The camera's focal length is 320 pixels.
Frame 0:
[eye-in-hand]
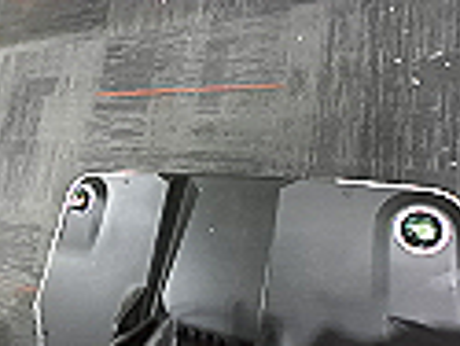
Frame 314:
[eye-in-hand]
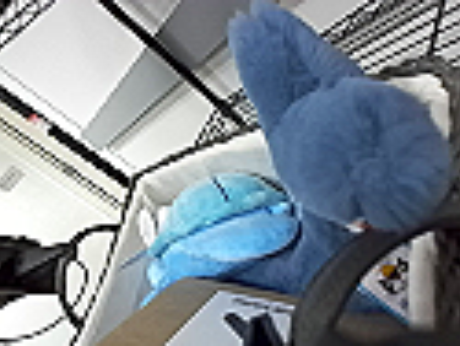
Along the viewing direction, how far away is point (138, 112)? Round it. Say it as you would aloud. Forty inches.
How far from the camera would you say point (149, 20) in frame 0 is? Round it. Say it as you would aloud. Thirty-nine inches.
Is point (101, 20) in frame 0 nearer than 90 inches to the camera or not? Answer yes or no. Yes.
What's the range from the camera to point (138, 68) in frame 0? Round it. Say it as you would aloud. Thirty-eight inches.
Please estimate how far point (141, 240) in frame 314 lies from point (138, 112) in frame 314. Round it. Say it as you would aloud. Twenty-eight inches.
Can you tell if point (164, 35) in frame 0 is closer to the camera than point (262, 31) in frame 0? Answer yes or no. No.
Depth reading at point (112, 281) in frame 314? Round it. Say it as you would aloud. Thirteen inches.
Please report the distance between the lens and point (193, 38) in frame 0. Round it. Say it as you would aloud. Thirty-six inches.
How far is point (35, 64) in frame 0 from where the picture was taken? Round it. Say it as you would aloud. Forty-six inches.
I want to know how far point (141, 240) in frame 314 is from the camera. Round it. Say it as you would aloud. Fifteen inches.
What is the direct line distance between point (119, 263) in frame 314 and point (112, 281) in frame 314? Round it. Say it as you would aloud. One inch.
